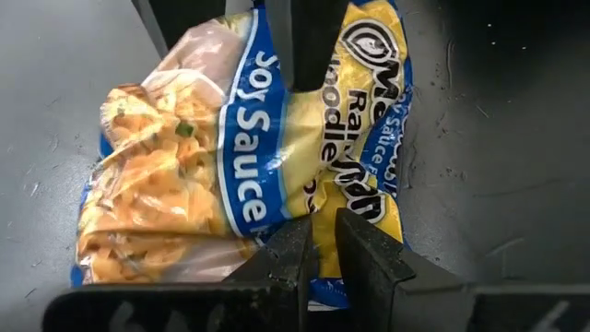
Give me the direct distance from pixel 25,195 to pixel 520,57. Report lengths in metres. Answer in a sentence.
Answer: The Euclidean distance from pixel 25,195 to pixel 520,57 measures 0.252 metres.
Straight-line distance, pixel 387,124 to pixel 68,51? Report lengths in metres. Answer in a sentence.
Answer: The distance separating pixel 387,124 and pixel 68,51 is roughly 0.216 metres.
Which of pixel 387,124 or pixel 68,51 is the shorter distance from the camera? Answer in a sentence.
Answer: For pixel 387,124 versus pixel 68,51, closer to the camera is pixel 387,124.
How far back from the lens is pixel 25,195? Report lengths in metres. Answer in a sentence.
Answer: The photo places pixel 25,195 at a depth of 0.159 metres.
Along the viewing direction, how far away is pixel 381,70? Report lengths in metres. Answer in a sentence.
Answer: The depth of pixel 381,70 is 0.097 metres.
